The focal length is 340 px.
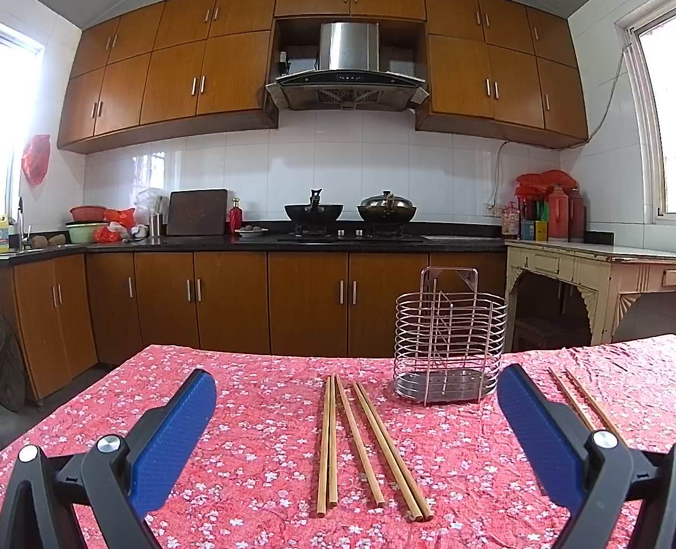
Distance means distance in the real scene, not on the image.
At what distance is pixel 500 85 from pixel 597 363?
174.2 cm

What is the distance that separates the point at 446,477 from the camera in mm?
259

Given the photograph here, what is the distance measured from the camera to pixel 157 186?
2.046 metres

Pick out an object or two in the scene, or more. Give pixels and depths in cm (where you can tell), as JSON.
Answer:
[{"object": "wire utensil holder", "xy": [449, 341]}, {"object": "stove", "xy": [351, 237], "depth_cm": 165.9}, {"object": "cream side table", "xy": [612, 273], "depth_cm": 73.5}, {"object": "red floral tablecloth", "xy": [276, 547], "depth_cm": 18.2}]

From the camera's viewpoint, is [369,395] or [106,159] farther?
[106,159]

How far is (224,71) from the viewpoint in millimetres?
1589

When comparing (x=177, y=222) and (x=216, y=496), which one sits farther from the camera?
(x=177, y=222)

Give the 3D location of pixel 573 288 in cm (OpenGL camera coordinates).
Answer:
(125.8, -7.9, -150.5)

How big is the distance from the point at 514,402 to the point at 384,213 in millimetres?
1649

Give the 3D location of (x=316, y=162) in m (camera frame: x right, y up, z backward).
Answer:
(-0.137, 0.687, -2.017)

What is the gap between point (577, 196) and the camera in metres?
1.692

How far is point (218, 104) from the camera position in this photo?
1.618 m

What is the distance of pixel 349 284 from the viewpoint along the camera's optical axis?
1551mm

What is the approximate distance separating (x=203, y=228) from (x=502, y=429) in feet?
6.577

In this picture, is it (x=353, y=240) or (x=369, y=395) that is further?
(x=353, y=240)

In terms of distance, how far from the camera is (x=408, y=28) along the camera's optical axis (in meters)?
1.629

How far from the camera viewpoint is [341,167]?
2.019 m

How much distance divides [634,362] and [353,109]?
1.990 metres
